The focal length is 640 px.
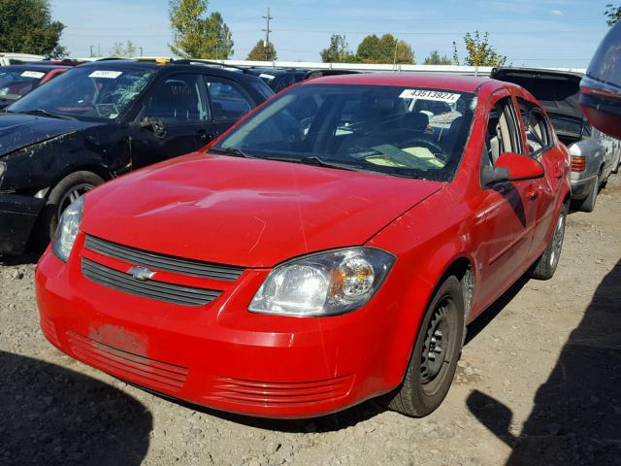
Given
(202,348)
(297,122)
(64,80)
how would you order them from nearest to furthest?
1. (202,348)
2. (297,122)
3. (64,80)

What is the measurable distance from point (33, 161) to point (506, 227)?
348cm

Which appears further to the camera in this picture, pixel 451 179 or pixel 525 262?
pixel 525 262

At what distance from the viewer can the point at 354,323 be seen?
256 centimetres

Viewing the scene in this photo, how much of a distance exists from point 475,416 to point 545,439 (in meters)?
0.36

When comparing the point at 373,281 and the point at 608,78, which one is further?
the point at 373,281

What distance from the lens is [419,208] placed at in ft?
10.0

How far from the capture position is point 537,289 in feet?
18.6

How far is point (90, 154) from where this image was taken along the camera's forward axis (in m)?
5.29

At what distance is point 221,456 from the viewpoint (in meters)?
2.84

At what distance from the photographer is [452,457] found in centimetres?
295

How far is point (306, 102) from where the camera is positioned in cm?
441

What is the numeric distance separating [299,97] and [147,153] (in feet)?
6.22

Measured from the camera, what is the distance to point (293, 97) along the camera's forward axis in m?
4.52

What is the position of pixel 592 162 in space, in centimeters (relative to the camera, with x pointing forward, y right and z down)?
(889, 392, -98)

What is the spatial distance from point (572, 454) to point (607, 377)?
3.55ft

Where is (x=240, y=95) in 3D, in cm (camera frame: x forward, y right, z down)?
(700, -77, -150)

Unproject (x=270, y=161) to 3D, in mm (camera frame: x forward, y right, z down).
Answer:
(3771, -237, -420)

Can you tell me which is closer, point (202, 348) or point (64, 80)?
point (202, 348)

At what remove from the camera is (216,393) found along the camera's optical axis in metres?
2.58

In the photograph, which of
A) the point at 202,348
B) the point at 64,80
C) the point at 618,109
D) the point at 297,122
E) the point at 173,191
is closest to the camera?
the point at 618,109

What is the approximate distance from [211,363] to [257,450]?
0.62m

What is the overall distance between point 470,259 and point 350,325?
42.2 inches
